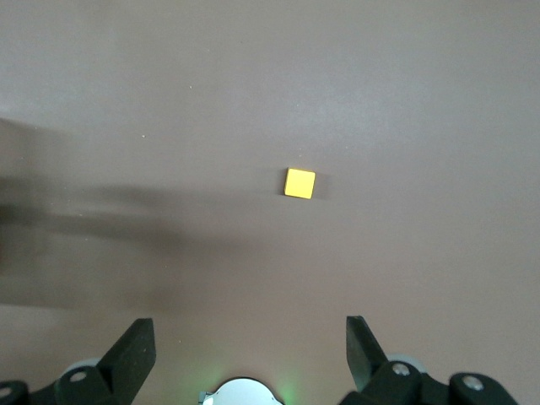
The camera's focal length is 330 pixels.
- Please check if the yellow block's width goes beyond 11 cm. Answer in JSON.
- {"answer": false}
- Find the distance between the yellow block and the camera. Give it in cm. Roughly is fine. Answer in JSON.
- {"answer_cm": 61}
